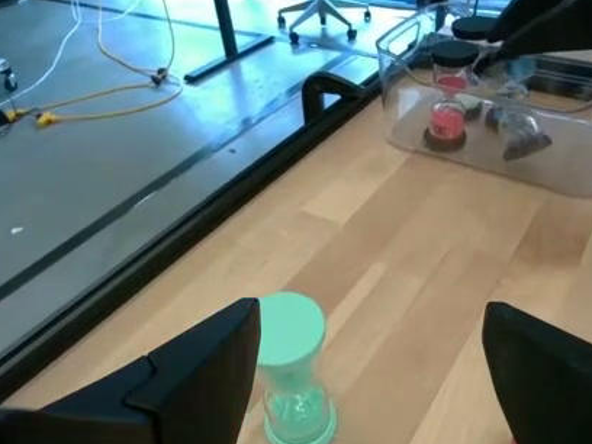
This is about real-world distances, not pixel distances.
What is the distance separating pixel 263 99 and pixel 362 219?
2287mm

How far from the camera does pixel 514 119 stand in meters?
0.410

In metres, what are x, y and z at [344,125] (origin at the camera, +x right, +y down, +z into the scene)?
(0.059, -0.114, 0.561)

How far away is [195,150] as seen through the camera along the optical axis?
7.400 ft

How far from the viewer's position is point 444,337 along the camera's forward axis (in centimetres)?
32.2

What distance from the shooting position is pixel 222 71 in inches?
115.43

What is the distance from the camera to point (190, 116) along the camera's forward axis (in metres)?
2.520

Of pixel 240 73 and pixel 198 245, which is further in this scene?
pixel 240 73

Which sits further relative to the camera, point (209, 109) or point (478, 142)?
point (209, 109)

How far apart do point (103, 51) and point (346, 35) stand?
5.449ft

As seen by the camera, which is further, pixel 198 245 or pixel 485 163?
pixel 485 163

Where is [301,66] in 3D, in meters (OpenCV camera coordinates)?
(0.035, -0.951, 2.905)

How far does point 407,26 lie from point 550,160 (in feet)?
0.689

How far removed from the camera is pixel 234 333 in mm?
86

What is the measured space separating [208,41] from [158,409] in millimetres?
3521

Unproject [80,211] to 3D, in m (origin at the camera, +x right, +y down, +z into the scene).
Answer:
(-0.876, -0.043, 1.973)

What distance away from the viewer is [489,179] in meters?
0.455

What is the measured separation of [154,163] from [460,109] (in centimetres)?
193.9

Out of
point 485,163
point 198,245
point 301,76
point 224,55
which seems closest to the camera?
point 198,245

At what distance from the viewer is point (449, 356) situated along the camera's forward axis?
12.20 inches

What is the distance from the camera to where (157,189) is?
6.682 ft

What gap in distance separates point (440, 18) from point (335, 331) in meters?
0.382

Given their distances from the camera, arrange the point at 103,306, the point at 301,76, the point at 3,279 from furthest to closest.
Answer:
the point at 301,76
the point at 3,279
the point at 103,306
